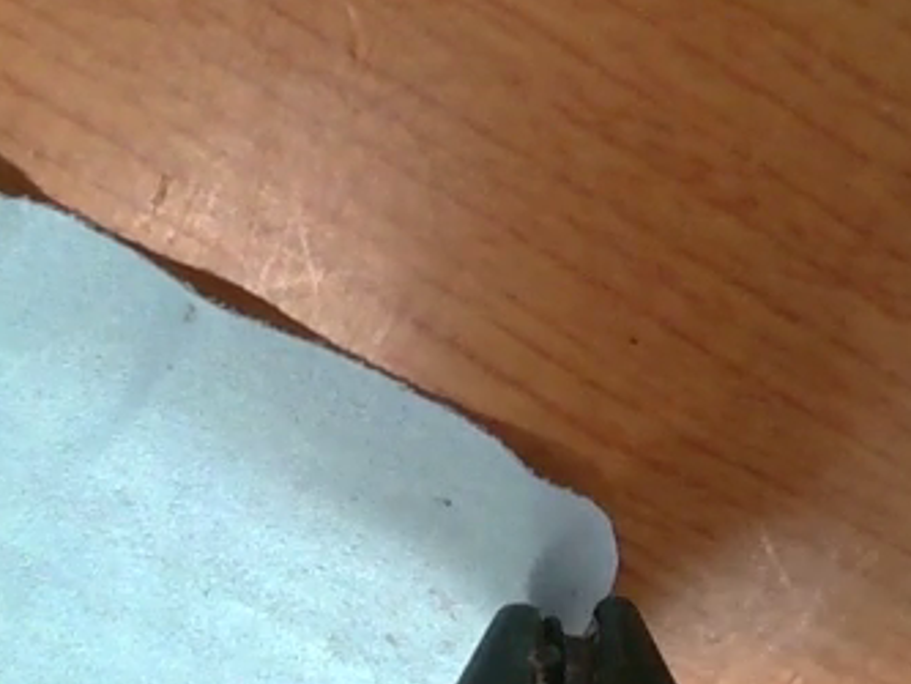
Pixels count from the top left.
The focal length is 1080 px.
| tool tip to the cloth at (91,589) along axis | 0.8cm |
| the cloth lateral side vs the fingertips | left |
